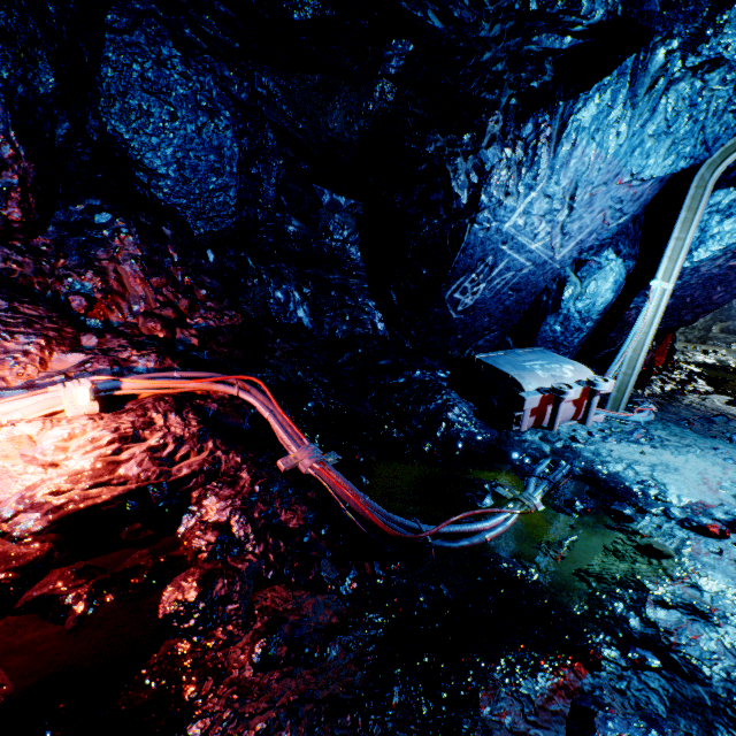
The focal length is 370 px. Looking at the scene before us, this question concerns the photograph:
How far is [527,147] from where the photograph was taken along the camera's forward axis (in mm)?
3887

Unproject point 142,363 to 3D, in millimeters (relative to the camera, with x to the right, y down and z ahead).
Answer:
(-2108, -38, 3434)

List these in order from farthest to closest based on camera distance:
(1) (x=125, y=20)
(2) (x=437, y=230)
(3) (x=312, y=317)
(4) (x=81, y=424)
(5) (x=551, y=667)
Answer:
(3) (x=312, y=317) → (2) (x=437, y=230) → (1) (x=125, y=20) → (4) (x=81, y=424) → (5) (x=551, y=667)

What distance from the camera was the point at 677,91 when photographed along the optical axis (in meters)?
3.70

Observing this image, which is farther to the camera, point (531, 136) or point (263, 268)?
point (263, 268)

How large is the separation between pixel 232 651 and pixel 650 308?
5.98 metres

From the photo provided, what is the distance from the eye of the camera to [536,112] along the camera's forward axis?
12.0 feet

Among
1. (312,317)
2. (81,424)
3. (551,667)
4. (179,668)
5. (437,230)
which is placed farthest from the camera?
(312,317)

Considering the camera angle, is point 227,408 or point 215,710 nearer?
point 215,710

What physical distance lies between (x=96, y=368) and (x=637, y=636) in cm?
433

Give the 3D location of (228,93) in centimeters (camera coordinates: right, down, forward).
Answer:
(-139, -272, 365)

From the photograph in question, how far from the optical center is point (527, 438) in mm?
4500

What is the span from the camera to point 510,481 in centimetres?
364

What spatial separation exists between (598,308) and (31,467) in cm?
663

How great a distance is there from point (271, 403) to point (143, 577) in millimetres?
1694

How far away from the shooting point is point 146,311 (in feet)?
13.1

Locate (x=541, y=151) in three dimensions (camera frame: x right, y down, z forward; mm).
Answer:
(1831, -2293, 3893)

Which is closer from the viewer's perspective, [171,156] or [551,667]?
[551,667]

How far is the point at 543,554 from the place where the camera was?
8.66ft

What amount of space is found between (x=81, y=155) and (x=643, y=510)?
20.7ft

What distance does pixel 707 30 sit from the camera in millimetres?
3168

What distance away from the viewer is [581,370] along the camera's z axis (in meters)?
5.14

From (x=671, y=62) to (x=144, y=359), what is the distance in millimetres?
5719
